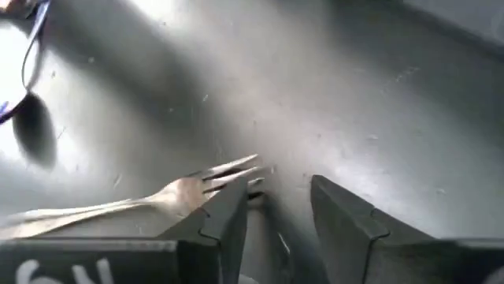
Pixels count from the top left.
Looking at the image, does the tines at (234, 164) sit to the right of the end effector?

Nope

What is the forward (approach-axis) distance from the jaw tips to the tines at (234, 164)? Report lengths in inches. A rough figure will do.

Around 1 inch to go.

